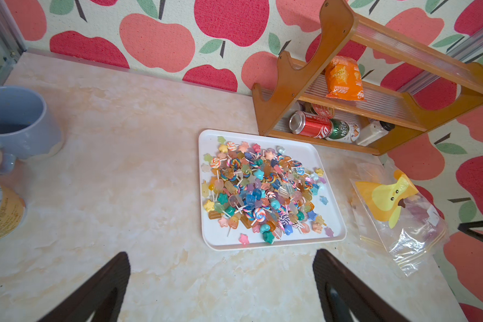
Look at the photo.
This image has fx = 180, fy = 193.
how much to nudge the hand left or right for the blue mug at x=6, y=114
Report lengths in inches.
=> left: 14.3 in
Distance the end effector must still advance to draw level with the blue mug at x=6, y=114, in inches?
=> 9.6 in
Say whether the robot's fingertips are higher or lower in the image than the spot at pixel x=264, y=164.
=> lower
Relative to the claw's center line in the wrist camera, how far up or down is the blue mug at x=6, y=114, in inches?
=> up: 0.3 in
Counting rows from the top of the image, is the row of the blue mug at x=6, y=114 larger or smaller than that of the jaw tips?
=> smaller
